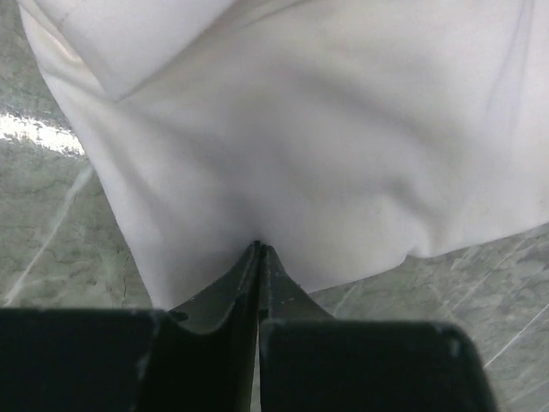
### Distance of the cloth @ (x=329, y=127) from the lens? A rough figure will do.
13 cm

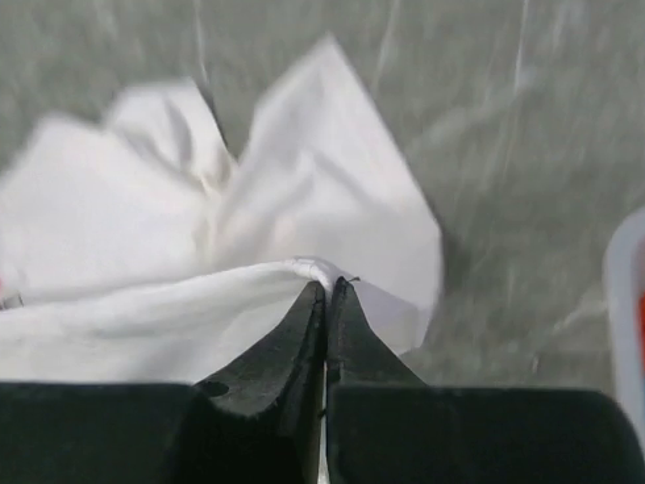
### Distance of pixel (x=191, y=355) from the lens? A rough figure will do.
28 cm

